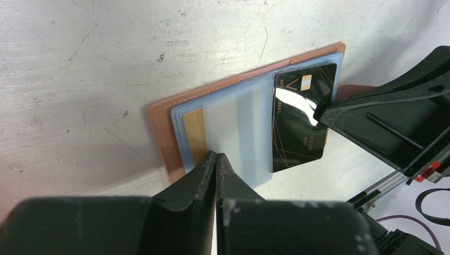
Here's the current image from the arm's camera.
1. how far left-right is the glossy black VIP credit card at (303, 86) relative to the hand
Right: 6.5 cm
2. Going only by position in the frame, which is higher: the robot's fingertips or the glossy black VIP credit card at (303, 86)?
The glossy black VIP credit card at (303, 86)
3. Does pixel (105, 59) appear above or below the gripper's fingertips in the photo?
Above
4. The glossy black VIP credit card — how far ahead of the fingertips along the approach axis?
About 5.5 cm
